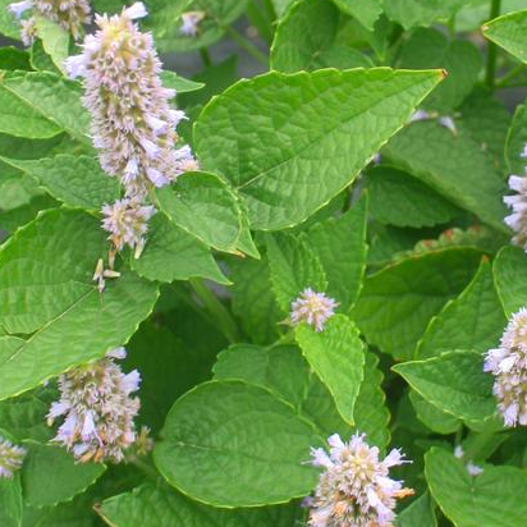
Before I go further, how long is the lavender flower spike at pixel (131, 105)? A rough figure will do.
approximately 5 cm
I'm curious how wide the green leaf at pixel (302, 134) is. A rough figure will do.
approximately 4 cm
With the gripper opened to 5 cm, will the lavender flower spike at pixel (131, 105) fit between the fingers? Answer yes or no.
yes
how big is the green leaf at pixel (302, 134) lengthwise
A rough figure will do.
approximately 8 cm
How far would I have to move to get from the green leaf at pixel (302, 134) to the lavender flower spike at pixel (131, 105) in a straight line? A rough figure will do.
approximately 6 cm
